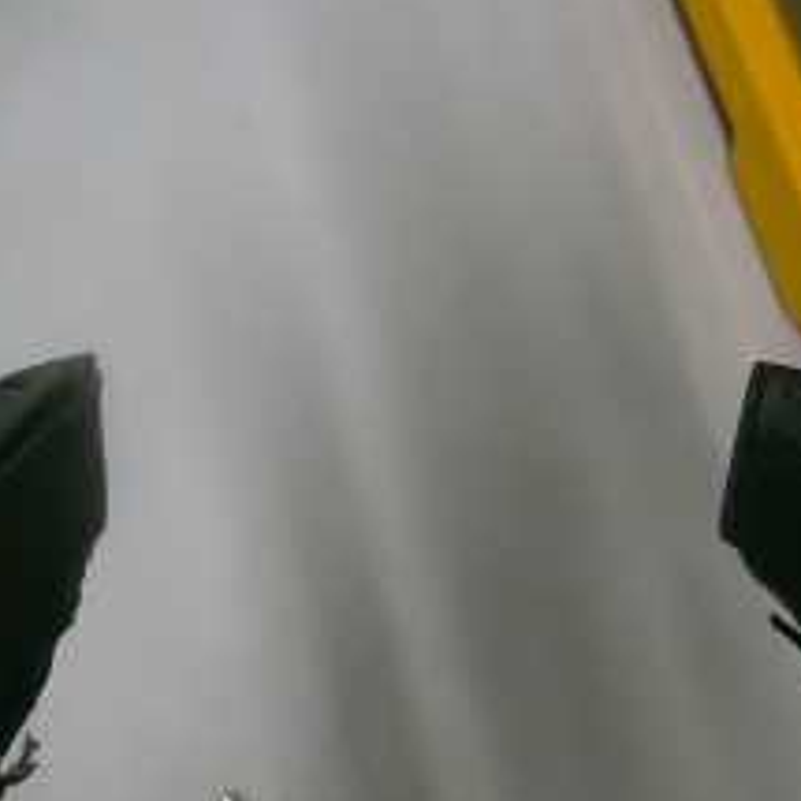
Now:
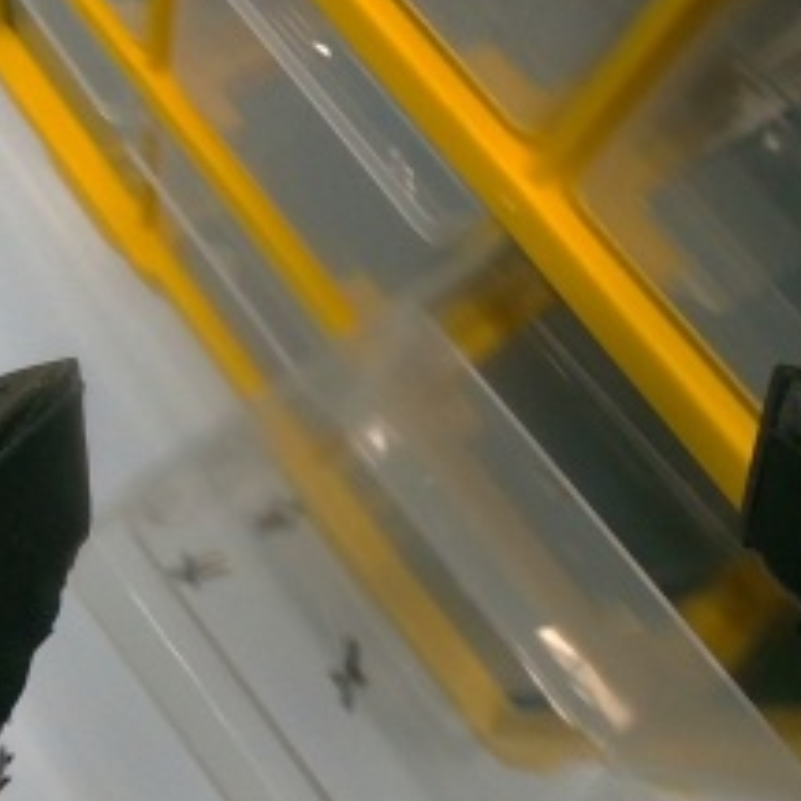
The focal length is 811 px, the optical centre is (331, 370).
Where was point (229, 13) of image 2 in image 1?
out of view
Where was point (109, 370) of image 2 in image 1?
hidden
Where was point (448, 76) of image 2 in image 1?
out of view
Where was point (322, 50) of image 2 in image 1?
out of view
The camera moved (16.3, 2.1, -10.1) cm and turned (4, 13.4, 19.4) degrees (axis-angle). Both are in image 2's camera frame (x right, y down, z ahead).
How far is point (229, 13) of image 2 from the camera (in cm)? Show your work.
In image 1: out of view, so can't triangulate
Depth by eye ≈ 20.4 cm
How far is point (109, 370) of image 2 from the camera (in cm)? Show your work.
In image 1: hidden, so can't triangulate
Depth by eye ≈ 34.0 cm
